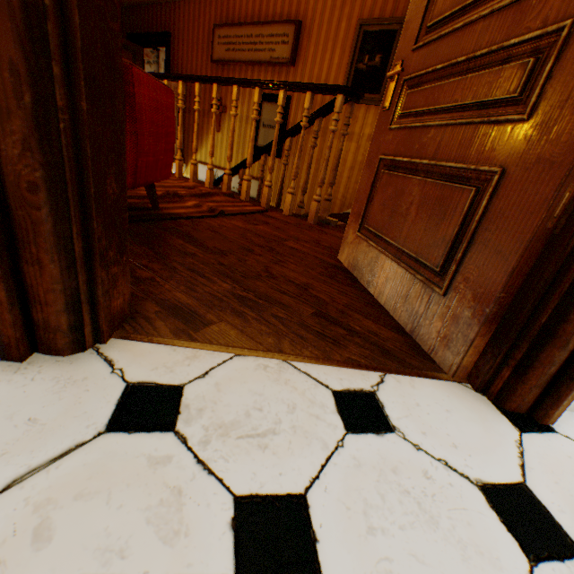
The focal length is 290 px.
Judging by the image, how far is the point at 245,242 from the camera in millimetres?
2062

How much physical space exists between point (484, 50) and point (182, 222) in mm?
1946

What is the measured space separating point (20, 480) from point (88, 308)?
0.41 metres

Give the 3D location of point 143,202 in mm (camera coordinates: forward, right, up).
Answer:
(2443, -1218, 722)

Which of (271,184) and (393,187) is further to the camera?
(271,184)

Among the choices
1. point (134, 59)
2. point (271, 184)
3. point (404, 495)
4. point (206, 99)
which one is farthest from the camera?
point (134, 59)

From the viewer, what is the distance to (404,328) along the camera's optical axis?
1352 mm

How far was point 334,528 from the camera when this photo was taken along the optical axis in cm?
56

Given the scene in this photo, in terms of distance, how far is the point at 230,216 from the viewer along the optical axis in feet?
8.80

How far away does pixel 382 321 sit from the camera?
137cm

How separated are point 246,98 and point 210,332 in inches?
231

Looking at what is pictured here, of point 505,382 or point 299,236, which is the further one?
point 299,236

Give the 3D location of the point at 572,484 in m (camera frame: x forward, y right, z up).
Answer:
(0.75, 0.75, -0.52)

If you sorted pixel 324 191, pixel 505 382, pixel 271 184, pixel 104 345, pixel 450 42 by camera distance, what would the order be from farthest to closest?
pixel 324 191, pixel 271 184, pixel 450 42, pixel 505 382, pixel 104 345

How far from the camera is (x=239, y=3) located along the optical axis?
16.8ft

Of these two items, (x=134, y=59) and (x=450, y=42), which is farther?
(x=134, y=59)

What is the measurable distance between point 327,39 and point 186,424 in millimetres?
5608

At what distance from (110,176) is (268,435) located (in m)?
0.78

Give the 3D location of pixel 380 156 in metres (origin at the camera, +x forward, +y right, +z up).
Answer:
(1.67, 0.55, 0.76)

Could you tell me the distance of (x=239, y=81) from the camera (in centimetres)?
319

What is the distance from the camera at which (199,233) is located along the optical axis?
2.04 metres

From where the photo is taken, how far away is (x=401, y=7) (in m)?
3.77

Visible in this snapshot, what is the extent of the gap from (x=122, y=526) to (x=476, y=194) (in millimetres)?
1345
